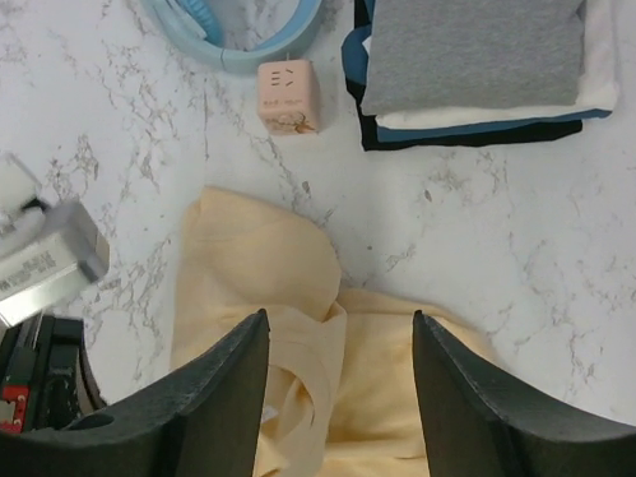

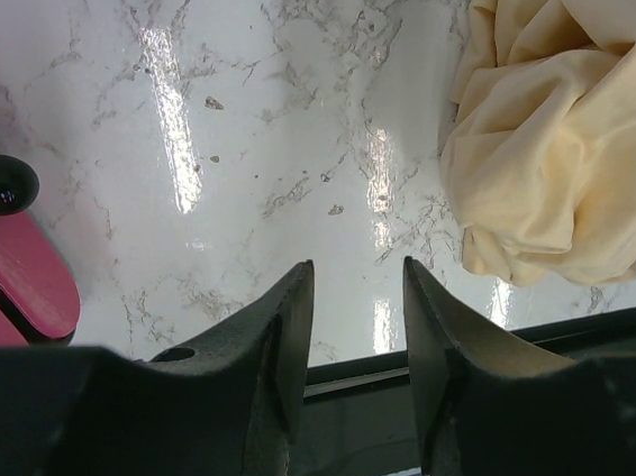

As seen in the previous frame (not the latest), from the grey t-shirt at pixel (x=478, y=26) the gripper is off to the left.
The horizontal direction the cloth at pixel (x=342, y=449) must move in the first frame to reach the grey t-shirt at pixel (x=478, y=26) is right.
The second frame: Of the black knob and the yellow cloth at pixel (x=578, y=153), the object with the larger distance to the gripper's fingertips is the black knob.
